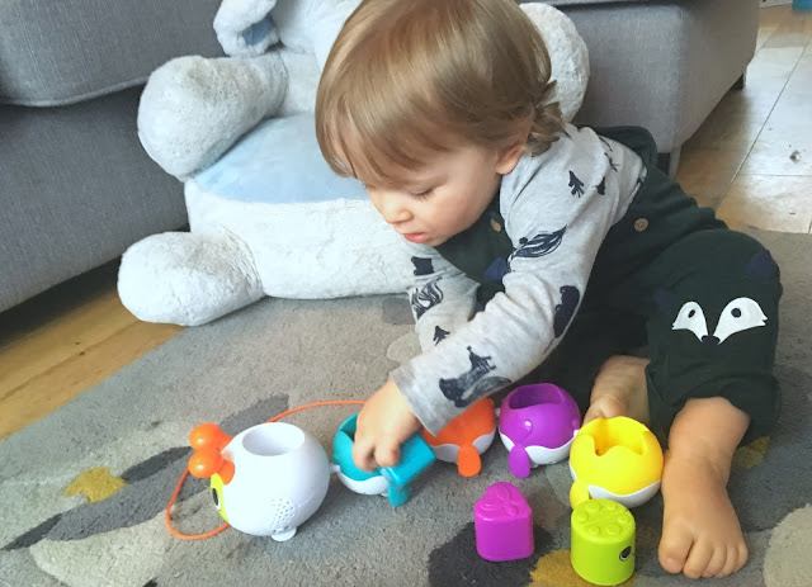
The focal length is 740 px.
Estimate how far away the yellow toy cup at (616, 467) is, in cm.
58.5
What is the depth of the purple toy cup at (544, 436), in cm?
65.0
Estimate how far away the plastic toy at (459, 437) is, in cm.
66.2
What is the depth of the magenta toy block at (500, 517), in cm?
56.4
